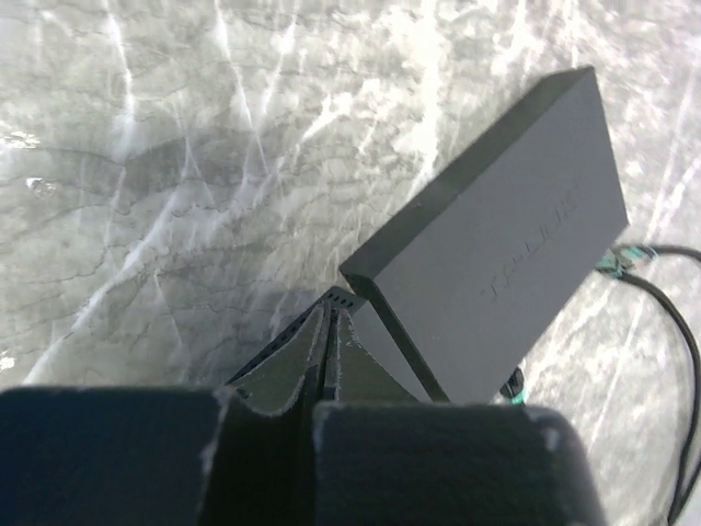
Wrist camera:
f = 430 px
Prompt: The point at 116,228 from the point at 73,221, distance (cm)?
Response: 1.1 centimetres.

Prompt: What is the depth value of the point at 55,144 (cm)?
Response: 12.1 centimetres.

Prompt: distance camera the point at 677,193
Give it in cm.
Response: 33.4 centimetres.

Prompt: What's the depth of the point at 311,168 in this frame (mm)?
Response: 164 millimetres.

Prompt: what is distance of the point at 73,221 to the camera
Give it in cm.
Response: 12.6 centimetres.

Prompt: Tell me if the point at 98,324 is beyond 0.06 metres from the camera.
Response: Yes.

